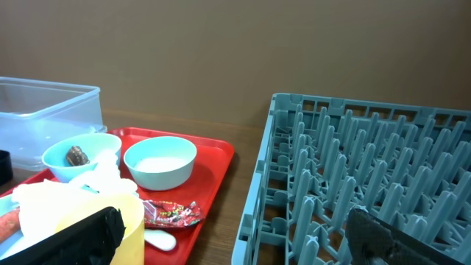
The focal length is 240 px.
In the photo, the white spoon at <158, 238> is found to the left of the gripper.
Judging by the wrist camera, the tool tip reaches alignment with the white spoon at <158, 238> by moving down.
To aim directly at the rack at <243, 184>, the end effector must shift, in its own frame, down.
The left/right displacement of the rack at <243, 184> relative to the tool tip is 17 millimetres to the right.
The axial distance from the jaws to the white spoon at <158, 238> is 138 millimetres.
